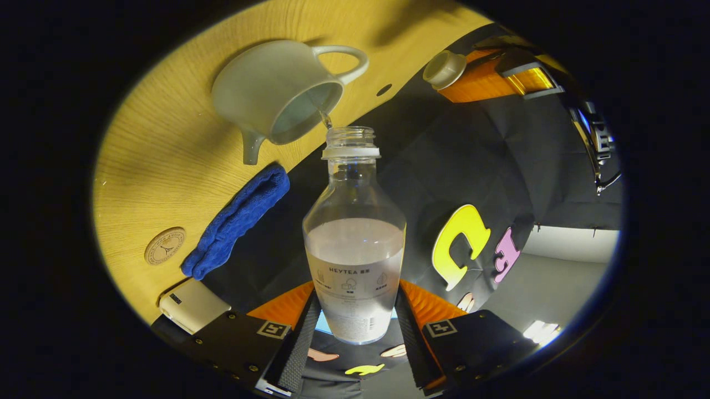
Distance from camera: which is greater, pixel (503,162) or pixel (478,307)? pixel (478,307)
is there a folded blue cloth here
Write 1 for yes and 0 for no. 1
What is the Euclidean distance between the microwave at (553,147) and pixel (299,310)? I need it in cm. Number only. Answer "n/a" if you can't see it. n/a
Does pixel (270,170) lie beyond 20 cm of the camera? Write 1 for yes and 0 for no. 1
